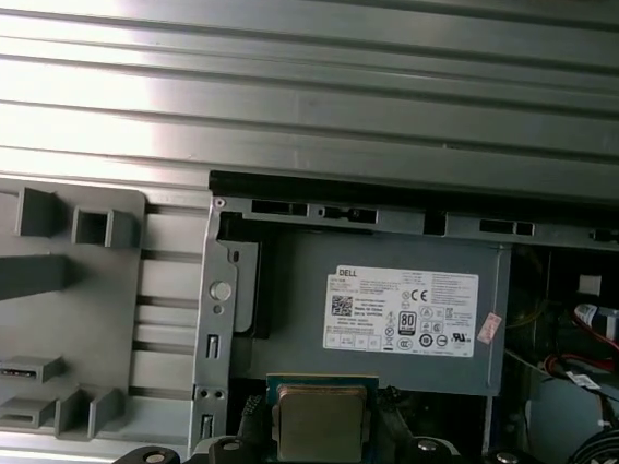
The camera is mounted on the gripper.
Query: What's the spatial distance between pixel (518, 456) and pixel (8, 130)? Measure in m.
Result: I'd say 0.434 m.
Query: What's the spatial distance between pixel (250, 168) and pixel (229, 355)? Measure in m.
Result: I'd say 0.209 m.
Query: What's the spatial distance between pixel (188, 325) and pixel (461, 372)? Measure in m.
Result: I'd say 0.236 m.
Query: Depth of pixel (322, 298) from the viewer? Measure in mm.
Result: 219 mm, roughly.
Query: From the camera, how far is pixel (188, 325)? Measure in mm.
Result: Roughly 371 mm from the viewpoint.
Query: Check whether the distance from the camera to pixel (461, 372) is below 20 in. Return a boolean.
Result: True
